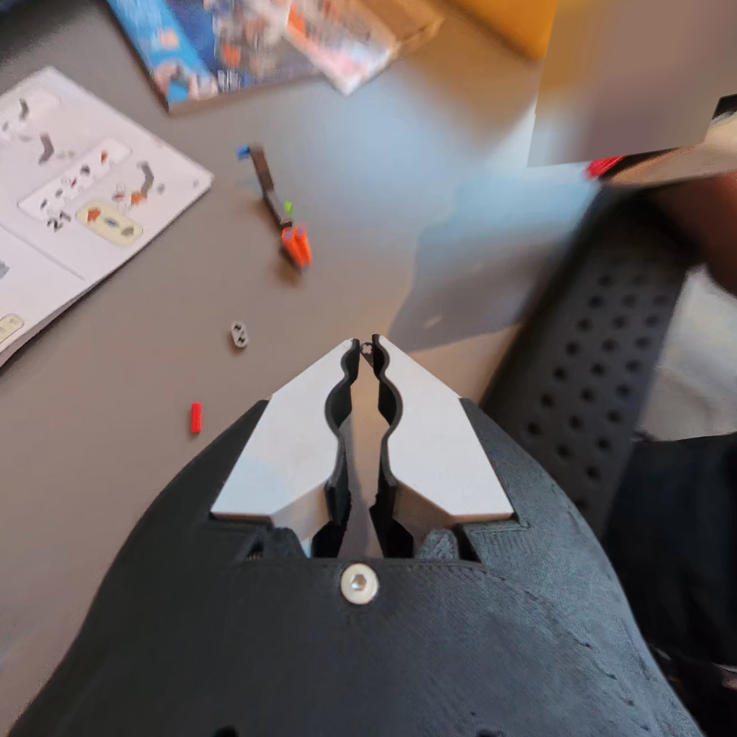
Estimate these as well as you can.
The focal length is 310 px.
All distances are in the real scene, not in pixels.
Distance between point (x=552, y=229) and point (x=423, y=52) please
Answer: ~0.195 metres.
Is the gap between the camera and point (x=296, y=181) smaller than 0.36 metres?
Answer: Yes.
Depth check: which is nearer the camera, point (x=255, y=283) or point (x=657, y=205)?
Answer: Point (x=255, y=283).
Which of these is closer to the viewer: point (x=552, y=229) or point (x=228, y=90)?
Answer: Point (x=228, y=90).
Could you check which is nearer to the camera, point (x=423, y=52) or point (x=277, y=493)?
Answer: Point (x=277, y=493).
